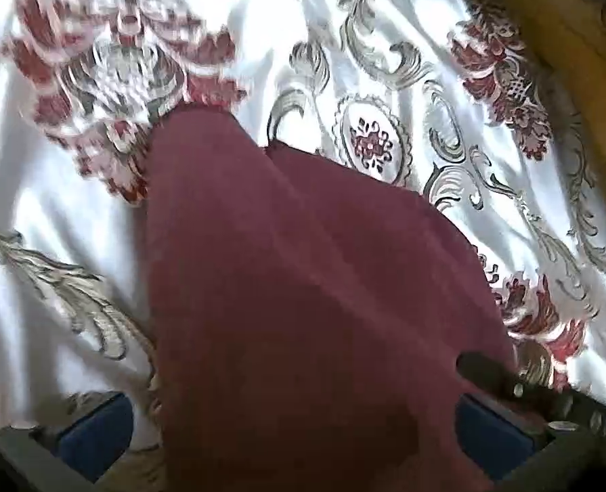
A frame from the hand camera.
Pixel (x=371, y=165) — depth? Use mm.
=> 377mm
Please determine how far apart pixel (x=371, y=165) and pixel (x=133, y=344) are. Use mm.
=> 238mm
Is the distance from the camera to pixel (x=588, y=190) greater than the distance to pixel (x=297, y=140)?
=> yes
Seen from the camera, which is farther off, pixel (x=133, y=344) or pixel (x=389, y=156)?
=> pixel (x=389, y=156)
